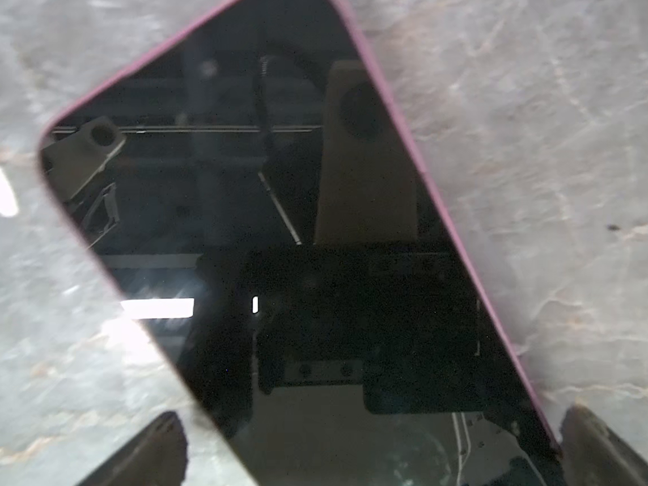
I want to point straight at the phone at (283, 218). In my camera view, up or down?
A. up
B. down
A

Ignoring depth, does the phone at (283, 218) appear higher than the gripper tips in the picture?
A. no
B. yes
B

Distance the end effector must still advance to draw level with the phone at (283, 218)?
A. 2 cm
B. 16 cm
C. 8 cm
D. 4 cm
A

